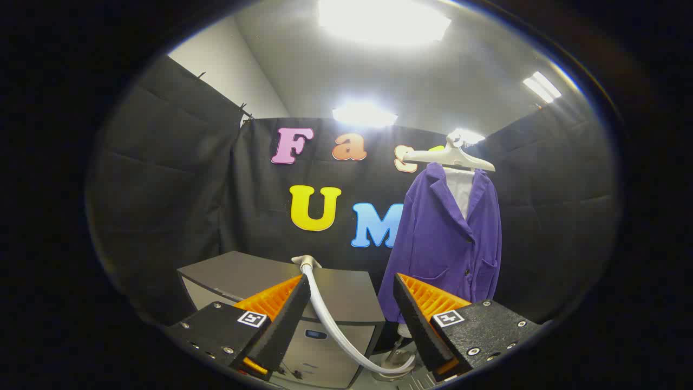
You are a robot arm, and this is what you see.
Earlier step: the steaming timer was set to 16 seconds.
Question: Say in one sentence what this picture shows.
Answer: It shows a robot gripper's view of a purple jacket on a hanger, with a white hose, dark-topped cabinets and colourful letters on a black curtain.

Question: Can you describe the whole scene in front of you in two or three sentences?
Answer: A purple jacket hangs on a pale hanger in front of black curtains decorated with large colourful letters. Below are dark-topped cabinets and a white hose that curves down towards the floor, with my two gripper fingers reaching in from the bottom. Bright ceiling lights shine overhead.

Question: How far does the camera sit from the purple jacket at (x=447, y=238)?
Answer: It's roughly 451 mm from the lens.

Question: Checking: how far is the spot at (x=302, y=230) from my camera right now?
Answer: The camera is 1039 mm from the spot at (x=302, y=230).

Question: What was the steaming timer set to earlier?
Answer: The steaming timer was set to 16 seconds.

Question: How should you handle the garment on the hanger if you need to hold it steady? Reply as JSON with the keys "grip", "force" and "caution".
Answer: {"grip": "pinch a lower edge of the fabric between both fingers", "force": "gentle", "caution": "avoid pulling hard, so it doesn't slip off the hanger"}

